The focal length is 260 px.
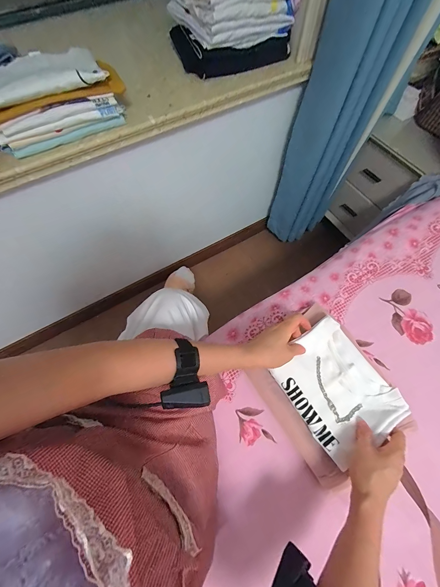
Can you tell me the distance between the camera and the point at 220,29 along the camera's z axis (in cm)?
58.5

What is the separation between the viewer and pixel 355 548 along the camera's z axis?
31.6cm

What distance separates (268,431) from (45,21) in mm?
1345

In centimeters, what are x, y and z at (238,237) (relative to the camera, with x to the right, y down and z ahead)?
(9.4, -28.3, 129.4)

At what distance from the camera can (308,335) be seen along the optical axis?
0.499m

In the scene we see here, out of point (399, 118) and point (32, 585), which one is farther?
point (399, 118)

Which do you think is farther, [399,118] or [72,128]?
[399,118]

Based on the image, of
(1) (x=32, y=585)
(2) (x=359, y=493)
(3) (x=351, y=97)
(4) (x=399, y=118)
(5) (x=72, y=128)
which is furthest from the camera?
(4) (x=399, y=118)

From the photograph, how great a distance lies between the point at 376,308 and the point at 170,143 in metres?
0.672

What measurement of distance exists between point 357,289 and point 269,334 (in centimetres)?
29.9

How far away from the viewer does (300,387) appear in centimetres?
46.7

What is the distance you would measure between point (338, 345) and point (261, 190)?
2.520 ft

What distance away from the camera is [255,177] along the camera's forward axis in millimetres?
983

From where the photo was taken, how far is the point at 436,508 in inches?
17.86

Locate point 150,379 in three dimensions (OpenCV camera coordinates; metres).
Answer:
(-0.098, 0.122, 0.363)

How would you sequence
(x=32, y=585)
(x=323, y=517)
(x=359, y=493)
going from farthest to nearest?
(x=323, y=517)
(x=359, y=493)
(x=32, y=585)

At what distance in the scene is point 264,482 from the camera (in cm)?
46.3

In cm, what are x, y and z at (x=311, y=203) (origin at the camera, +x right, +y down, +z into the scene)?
(36.3, -35.8, 101.6)

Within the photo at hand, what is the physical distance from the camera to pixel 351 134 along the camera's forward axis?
790mm

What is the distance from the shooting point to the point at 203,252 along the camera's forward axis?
1.214 m

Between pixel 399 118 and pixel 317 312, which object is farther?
pixel 399 118

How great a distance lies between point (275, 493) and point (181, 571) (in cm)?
23.8

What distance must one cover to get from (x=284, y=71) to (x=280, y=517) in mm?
1001
